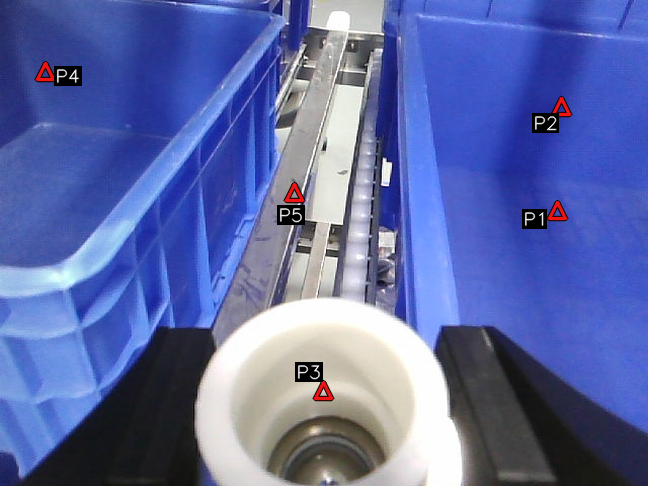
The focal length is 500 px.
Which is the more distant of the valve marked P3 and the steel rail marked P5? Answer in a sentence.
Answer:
Measured from the camera, the farther of the valve marked P3 and the steel rail marked P5 is the steel rail.
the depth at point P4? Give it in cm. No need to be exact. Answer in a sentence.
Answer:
In this image, the depth of point P4 is roughly 58 centimeters.
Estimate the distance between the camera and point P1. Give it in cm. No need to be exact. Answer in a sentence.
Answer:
The z-distance from the camera to point P1 is 53 centimeters.
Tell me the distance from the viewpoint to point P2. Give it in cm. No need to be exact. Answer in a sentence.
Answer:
Seen from the camera, point P2 lies at a depth of 52 centimeters.
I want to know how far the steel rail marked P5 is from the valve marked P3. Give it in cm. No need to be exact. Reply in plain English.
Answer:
Straight-line distance, the steel rail marked P5 to the valve marked P3: 41 centimeters.
